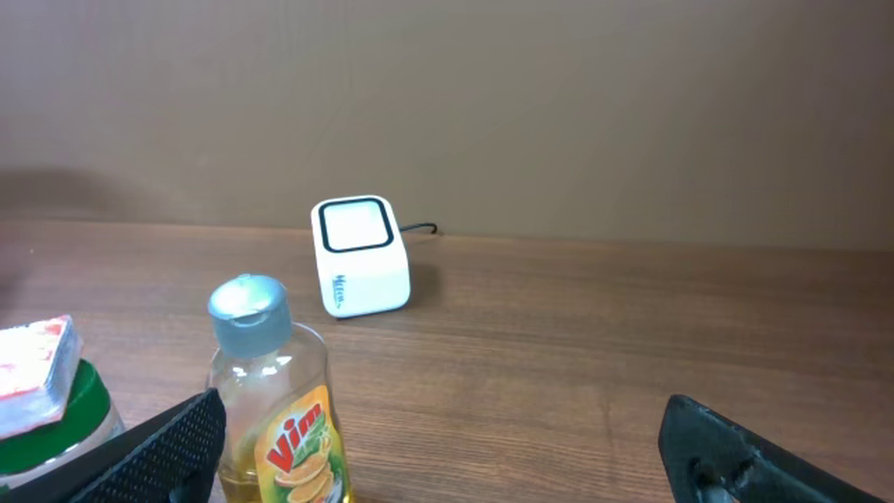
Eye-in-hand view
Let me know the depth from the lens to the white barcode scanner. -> 46.4 cm
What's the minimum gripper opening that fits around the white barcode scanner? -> 8.7 cm
